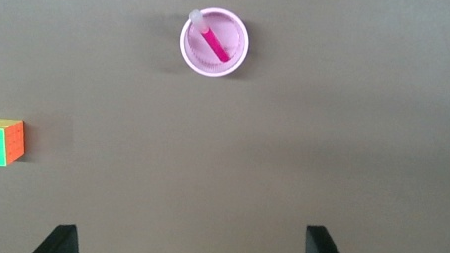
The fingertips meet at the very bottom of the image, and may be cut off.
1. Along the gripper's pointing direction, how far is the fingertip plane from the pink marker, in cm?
34.4
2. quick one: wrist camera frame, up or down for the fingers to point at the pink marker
up
